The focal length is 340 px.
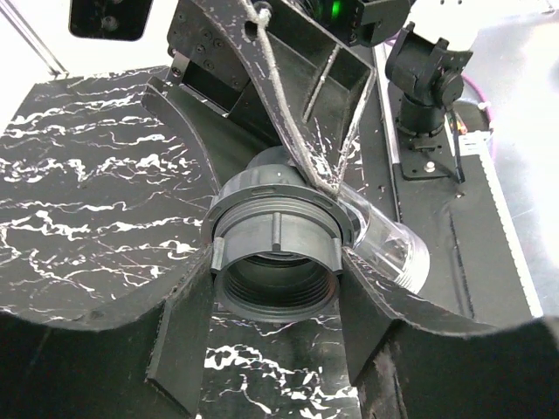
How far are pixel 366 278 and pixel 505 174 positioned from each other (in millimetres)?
442

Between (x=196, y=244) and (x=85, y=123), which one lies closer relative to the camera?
(x=196, y=244)

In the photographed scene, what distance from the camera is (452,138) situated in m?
0.49

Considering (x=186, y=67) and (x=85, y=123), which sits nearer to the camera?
(x=186, y=67)

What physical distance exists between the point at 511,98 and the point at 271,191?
1.786 ft

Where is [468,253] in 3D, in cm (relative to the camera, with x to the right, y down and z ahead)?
(22.3, 4.9, 40.1)

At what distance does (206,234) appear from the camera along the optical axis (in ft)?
0.48

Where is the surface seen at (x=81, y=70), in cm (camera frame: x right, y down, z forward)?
(-44.4, -31.8, 75.1)

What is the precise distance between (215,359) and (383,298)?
13.75 inches

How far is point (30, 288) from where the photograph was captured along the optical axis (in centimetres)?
48.2

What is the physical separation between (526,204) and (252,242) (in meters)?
0.43

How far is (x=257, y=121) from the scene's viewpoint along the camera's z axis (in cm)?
21.4

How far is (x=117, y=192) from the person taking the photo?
54.7 centimetres

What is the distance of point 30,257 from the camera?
1.669 ft

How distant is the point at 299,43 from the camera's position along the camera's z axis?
0.17 meters

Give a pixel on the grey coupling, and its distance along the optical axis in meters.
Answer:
(275,238), 0.120 meters

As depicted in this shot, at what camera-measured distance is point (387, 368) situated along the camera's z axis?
8.0cm

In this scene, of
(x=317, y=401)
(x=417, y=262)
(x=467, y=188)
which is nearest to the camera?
(x=417, y=262)
